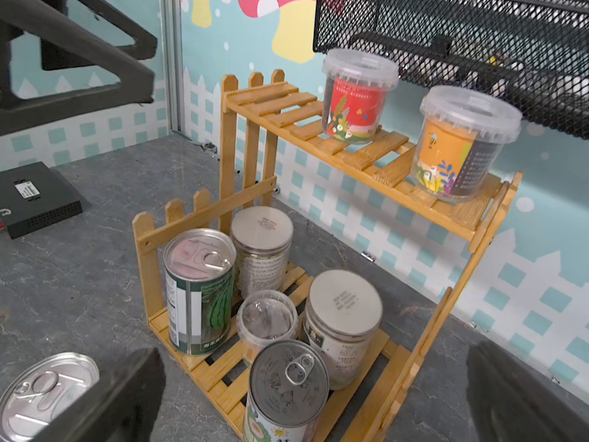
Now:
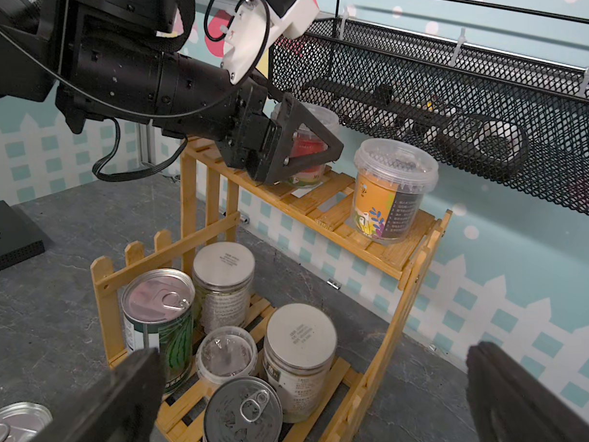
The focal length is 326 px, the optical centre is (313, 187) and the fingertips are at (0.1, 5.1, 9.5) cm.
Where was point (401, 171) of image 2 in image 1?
[481, 117]
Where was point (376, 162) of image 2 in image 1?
[451, 107]
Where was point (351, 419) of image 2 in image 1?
[405, 388]
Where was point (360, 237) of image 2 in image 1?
[424, 194]
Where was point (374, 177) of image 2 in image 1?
[449, 124]
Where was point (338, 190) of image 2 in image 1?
[390, 149]
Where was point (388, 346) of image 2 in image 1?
[444, 314]
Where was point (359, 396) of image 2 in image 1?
[416, 364]
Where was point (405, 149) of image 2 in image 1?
[477, 97]
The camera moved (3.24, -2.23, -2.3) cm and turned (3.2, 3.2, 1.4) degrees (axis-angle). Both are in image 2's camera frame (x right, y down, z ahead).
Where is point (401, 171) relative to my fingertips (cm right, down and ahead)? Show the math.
In image 1: (481, 117)
Lens distortion: small
With the camera's turn undone = (481, 117) rotated by (-3.2, -3.2, -1.4) degrees = (456, 134)
Disparity in x = 456 - 401 = 55 px
Pixels from centre = 456 - 313 = 143 px
Depth = (focal length × move right - pixels from centre × move ahead) / disparity = (326 × 3.24 - 143 × (-2.3)) / 55 = (1056.24 - (-328.9)) / 55 = 1385.14 / 55 = 25.2 cm
Right of the camera = (x - centre x) × depth / focal length = (401 - 313) × 25.2 / 326 = 6.8 cm
Down from the camera = (y - centre y) × depth / focal length = (171 - 187) × 25.2 / 326 = -1.2 cm
Offset = (right, down, depth) - fingertips = (6.8, -1.2, 25.2) - (0.1, 5.1, 9.5) = (6.7, -6.3, 15.7) cm
If I closed now, would that point be between the fingertips? no
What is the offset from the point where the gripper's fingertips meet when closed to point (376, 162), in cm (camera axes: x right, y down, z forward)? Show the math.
In image 1: (451, 107)
Lens distortion: small
With the camera's turn undone = (451, 107) rotated by (-3.2, -3.2, -1.4) degrees = (427, 125)
Disparity in x = 427 - 376 = 51 px
Pixels from centre = 427 - 313 = 114 px
Depth = (focal length × move right - pixels from centre × move ahead) / disparity = (326 × 3.24 - 114 × (-2.3)) / 51 = (1056.24 - (-262.2)) / 51 = 1318.44 / 51 = 25.9 cm
Right of the camera ≈ 5.0 cm
Down from the camera ≈ -1.8 cm
Offset = (right, down, depth) - fingertips = (5.0, -1.8, 25.9) - (0.1, 5.1, 9.5) = (4.9, -6.9, 16.4) cm
If I closed now, would that point be between the fingertips? no
